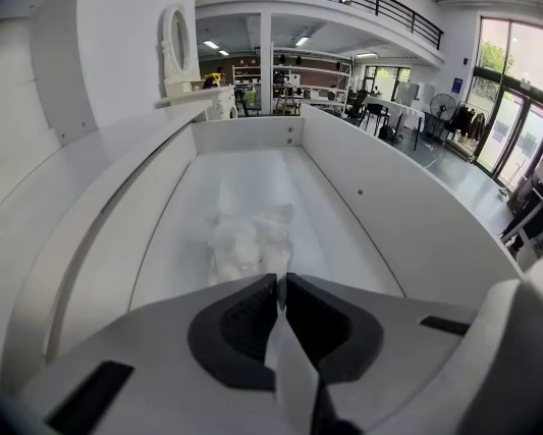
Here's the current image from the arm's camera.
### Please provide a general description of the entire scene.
The view looks along a long white compartment with raised sides, with the dark jaws of a gripper in the foreground. Beyond it is a spacious indoor room with shelves, a standing fan, furniture and a railed upper level. Large windows on the right let in daylight.

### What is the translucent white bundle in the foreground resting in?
A white, open compartment.

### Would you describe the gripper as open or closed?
The gripper appears to be closed, or nearly so.

### camera distance: the point seen at (378, 211) less than the spot at pixel (403, 142)? Write 1 for yes and 0 for no.
1

